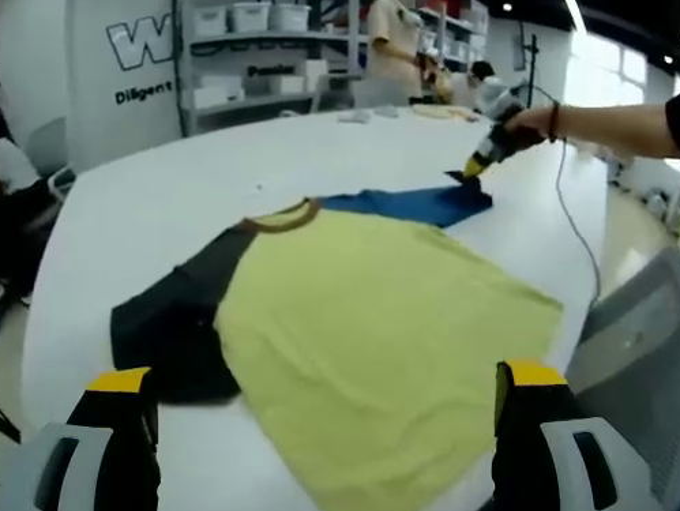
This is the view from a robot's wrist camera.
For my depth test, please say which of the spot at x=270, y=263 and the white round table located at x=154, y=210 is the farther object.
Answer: white round table located at x=154, y=210
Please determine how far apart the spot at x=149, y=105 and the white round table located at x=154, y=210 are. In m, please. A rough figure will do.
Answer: 2.22
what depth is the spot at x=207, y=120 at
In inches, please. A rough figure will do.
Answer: 82
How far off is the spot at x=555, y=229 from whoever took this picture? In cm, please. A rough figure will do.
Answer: 48
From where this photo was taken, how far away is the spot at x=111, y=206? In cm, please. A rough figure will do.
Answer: 49
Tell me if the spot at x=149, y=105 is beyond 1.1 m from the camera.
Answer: Yes
